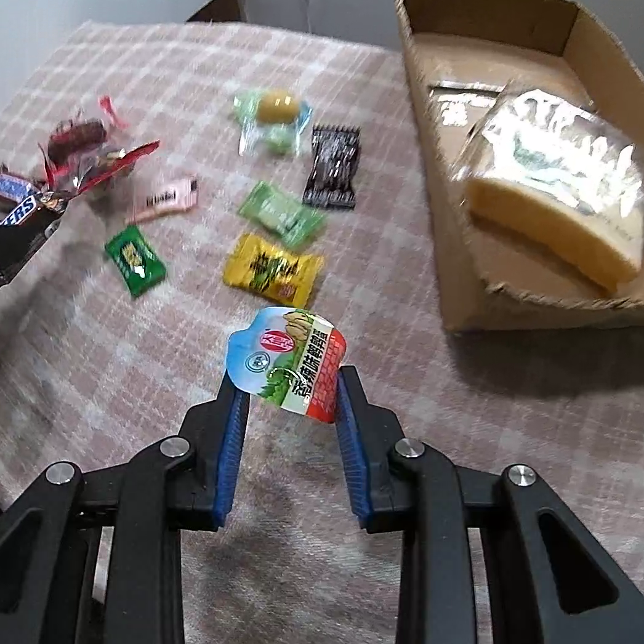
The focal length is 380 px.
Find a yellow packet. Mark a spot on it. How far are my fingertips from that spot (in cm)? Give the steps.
Where the fingertips would meet: pixel (289, 384), depth ≈ 12.9 cm
Yellow packet: pixel (258, 266), depth ≈ 18.7 cm
Forward = object depth - fingertip depth = 18.7 - 12.9 = 5.8 cm
Right of the fingertips ≈ -1.5 cm
Down from the fingertips ≈ -4.3 cm
Straight-line distance = sqrt(forward^2 + right^2 + down^2) = sqrt(5.8^2 + (-1.5)^2 + (-4.3)^2) = 7.4 cm
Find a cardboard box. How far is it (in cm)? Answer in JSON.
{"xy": [467, 28], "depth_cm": 23.4}
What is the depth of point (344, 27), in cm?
61.8
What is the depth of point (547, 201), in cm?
14.3
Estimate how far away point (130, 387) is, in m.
0.178
